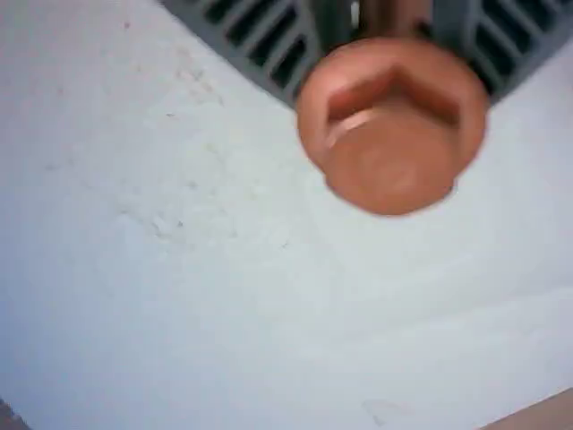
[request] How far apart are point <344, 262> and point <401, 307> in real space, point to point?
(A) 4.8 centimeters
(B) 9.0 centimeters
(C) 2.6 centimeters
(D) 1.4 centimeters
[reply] A
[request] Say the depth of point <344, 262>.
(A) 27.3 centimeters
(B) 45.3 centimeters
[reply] A
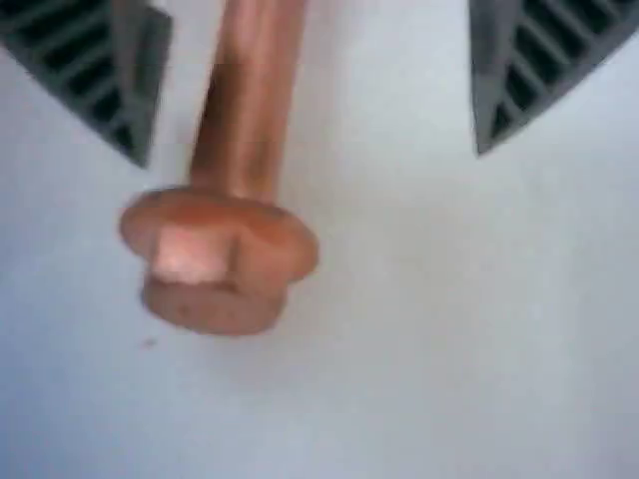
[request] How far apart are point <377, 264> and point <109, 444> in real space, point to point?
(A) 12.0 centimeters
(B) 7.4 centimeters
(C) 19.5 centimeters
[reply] A
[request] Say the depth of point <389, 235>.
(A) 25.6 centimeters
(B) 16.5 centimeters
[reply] B
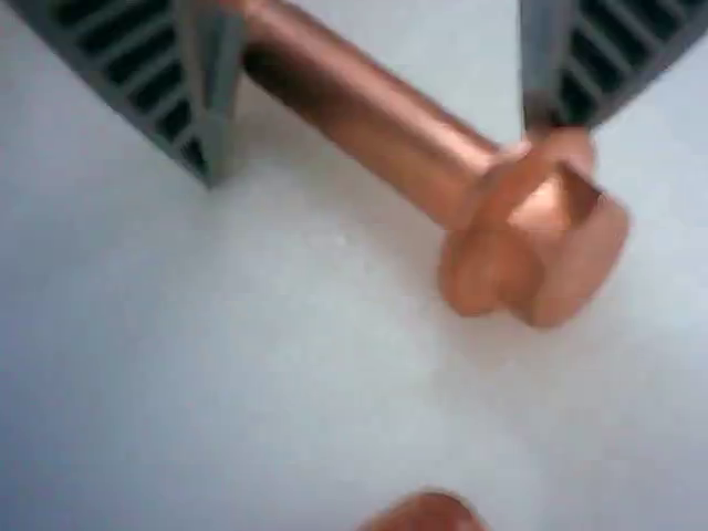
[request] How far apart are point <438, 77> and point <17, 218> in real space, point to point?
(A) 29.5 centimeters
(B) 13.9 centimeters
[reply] B
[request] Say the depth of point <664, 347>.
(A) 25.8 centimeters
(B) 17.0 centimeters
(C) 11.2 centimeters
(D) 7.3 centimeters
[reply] C
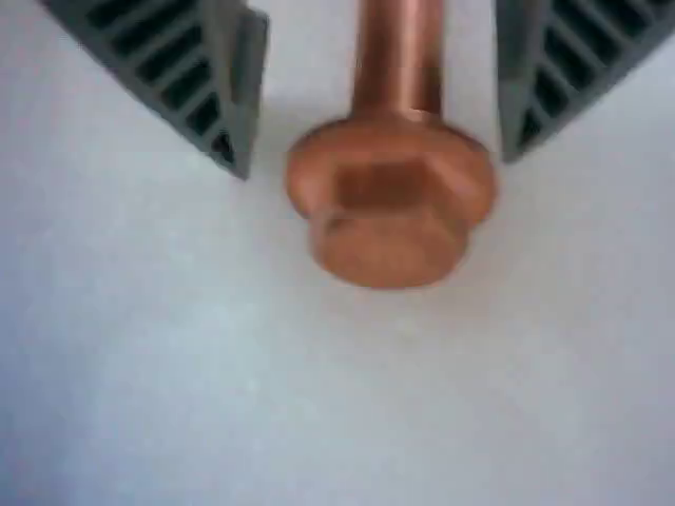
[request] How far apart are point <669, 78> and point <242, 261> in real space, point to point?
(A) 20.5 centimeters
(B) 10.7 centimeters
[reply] B
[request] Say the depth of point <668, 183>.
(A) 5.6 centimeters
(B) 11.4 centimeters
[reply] B
